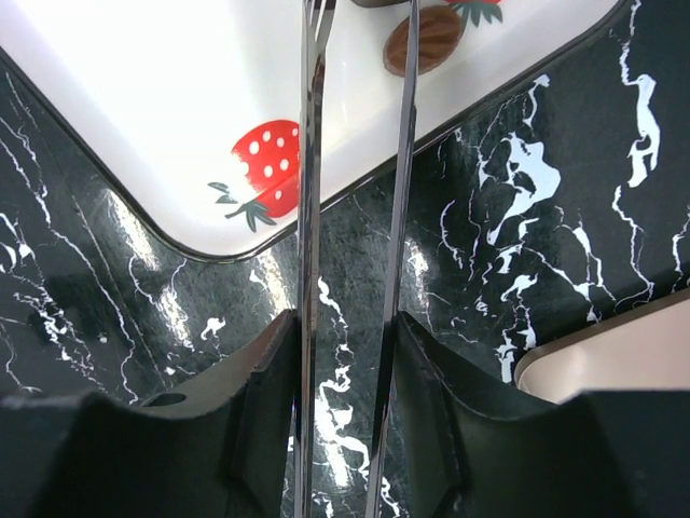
Find the difference in distance from the camera, the surface at column 626, row 282 versus the surface at column 402, row 67.
About 0.042m.
Could you work out the distance between the surface at column 587, row 278 and the surface at column 13, row 378?
Just about 0.397m.
Of the two, the surface at column 13, row 378 and the surface at column 482, row 409, which is closest to the camera?
It's the surface at column 482, row 409.
Give me the depth of the surface at column 587, row 278.
The depth is 0.235m.
The surface at column 604, row 203 to the surface at column 626, row 282, how far?
Best guess: 0.051m.
Quick one: depth of the surface at column 524, row 207?
Somewhere near 0.221m.
